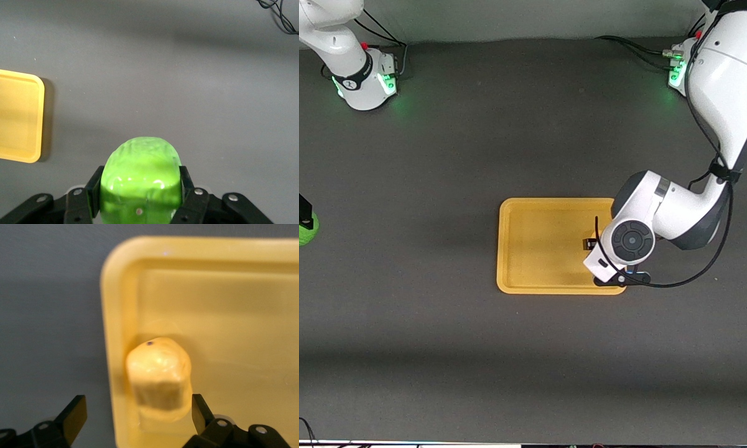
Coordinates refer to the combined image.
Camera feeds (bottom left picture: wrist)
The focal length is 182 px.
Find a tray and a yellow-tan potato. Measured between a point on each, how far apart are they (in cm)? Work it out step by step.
Tray: at (234, 308), depth ≈ 16.7 cm
Yellow-tan potato: at (158, 376), depth ≈ 15.5 cm
Offset across the image ≈ 9.3 cm
Depth offset = 16.7 − 15.5 = 1.2 cm
Total distance = √(offset across the image² + depth offset²) = √(9.3² + 1.2²) = 9.4 cm
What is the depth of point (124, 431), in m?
0.219
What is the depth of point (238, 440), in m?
0.099
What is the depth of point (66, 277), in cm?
17.6
